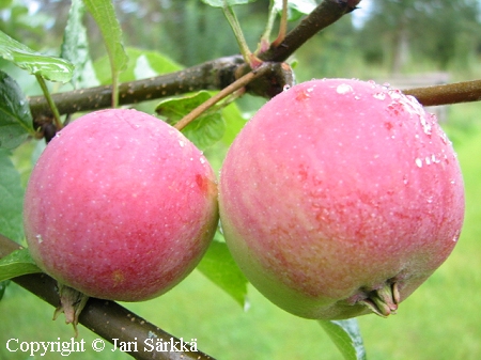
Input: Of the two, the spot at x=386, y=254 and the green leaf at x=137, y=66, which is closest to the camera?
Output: The spot at x=386, y=254 is the nearer one.
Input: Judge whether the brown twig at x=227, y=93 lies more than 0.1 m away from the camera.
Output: Yes
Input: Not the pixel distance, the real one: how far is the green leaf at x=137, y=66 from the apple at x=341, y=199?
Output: Roughly 0.158 m in a straight line.
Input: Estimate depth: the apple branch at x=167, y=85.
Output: It's 0.265 m away.
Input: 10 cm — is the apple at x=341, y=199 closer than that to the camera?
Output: No
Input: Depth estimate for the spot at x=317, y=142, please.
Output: 0.192 m.
